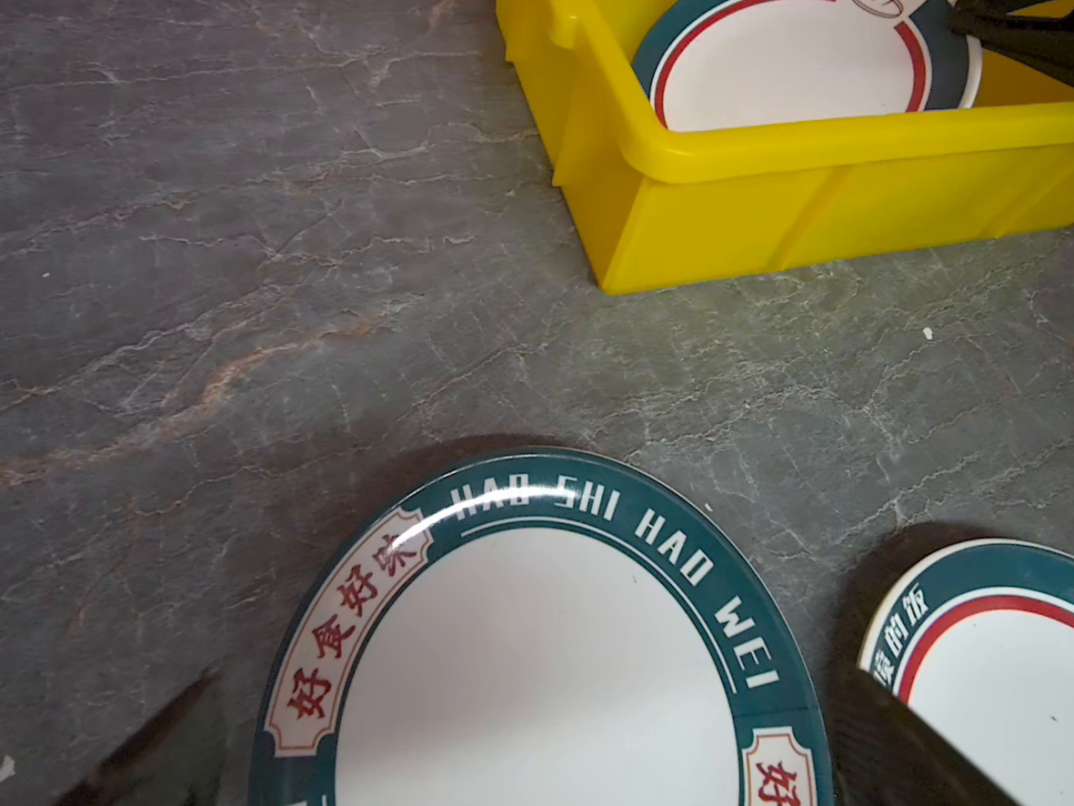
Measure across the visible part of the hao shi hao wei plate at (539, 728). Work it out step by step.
Physical span ≈ 18.0 cm
Edges: (270, 678), (809, 678)
Span in the image = 809 − 270 = 539 px
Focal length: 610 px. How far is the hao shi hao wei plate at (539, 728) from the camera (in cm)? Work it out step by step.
Depth = focal length × physical span ÷ span in the image = 610 × 18.0 ÷ 539 = 20.4 cm
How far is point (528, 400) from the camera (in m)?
0.271
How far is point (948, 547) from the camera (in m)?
0.269
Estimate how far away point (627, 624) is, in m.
0.225
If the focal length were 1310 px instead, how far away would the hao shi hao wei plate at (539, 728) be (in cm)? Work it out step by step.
Depth = focal length × physical span ÷ span in the image = 1310 × 18.0 ÷ 539 = 43.7 cm
